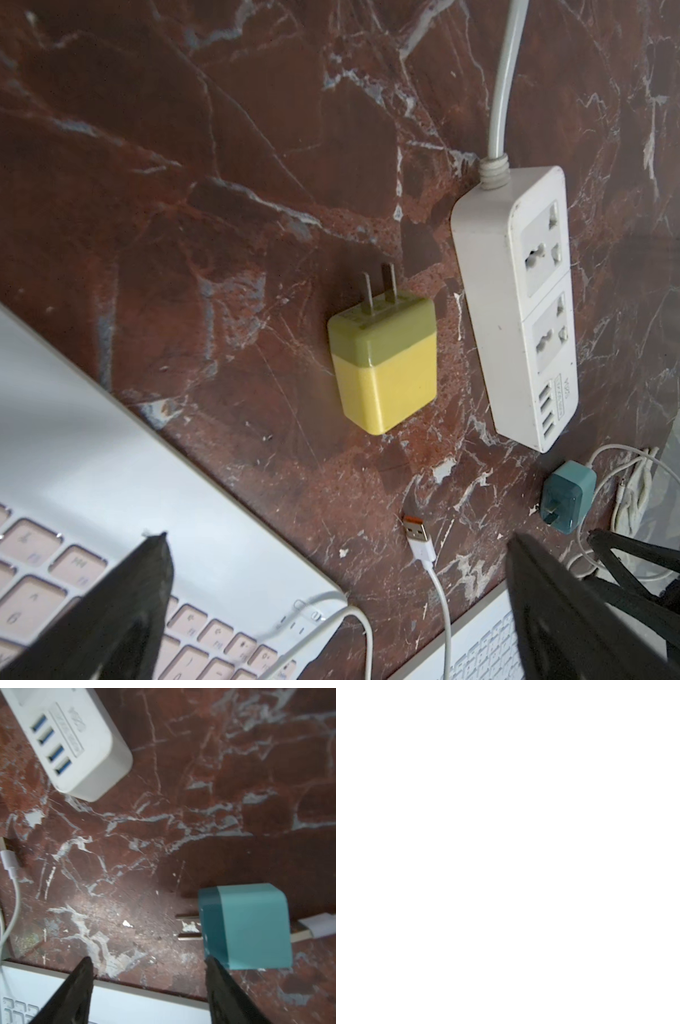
TCP to the power strip at (74,743) along tool axis:
68 mm
remaining gripper advance to the teal adapter at (249,926):
13 mm
gripper tip distance to the USB lead at (327,925):
100 mm
gripper centering move for the teal adapter at (249,926):
right 54 mm, up 11 mm
